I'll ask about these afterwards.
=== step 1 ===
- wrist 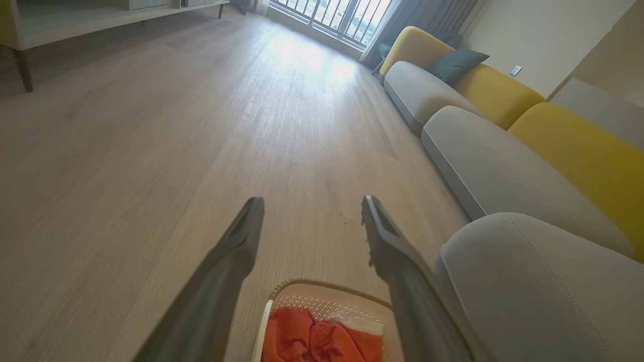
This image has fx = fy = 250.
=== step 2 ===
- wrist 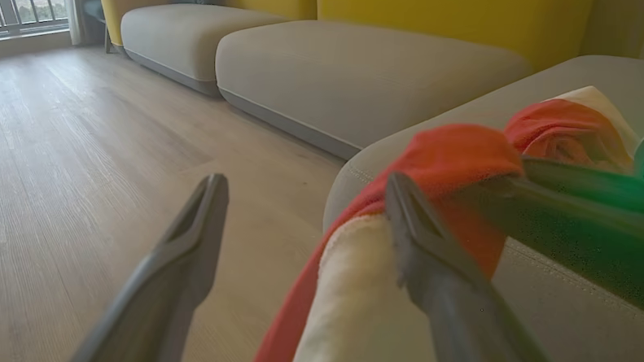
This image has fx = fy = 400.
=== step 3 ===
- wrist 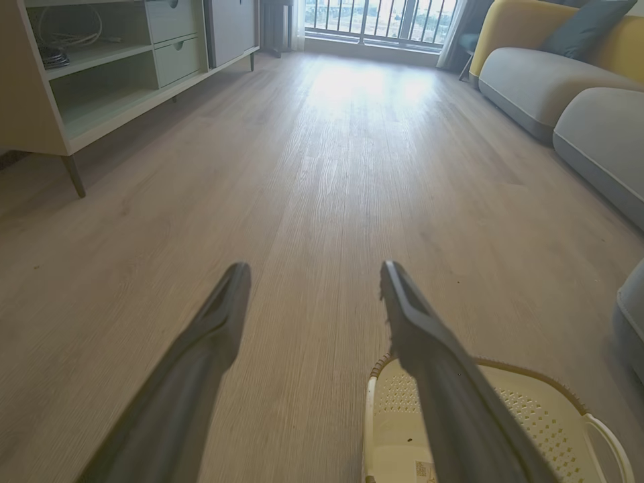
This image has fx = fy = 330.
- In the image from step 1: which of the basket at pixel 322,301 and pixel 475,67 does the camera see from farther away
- pixel 475,67
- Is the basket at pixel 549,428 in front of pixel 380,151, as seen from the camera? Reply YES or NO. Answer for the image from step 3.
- YES
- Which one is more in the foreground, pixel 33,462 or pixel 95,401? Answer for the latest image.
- pixel 33,462
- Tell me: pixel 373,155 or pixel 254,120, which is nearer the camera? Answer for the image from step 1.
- pixel 254,120
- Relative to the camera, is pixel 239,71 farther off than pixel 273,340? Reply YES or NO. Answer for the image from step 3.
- YES
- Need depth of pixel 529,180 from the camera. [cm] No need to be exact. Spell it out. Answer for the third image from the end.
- one hundred centimetres
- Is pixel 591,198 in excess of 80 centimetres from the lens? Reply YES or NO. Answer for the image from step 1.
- YES
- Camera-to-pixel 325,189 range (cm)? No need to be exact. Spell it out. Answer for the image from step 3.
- one hundred fourteen centimetres
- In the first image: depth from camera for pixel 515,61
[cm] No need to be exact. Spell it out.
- two hundred twenty-seven centimetres
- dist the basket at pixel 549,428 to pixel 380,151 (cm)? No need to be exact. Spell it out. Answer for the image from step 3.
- one hundred twenty-one centimetres
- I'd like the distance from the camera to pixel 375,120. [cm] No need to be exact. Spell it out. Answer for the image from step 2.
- one hundred eleven centimetres
